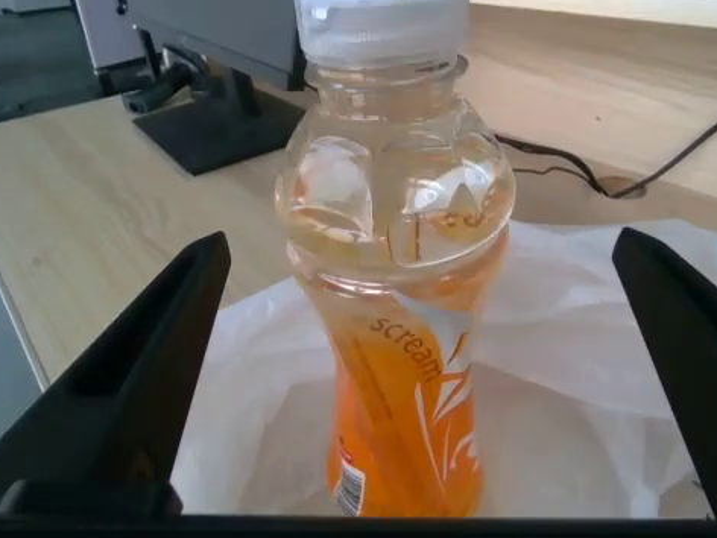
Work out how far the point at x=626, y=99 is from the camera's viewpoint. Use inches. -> 16.5 inches
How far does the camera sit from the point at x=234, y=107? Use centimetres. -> 63.8 centimetres
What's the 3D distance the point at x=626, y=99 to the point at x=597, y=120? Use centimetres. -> 3.3 centimetres
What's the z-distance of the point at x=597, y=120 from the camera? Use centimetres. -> 44.7 centimetres
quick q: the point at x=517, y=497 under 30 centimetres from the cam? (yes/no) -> Yes
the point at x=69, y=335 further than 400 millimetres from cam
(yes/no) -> No
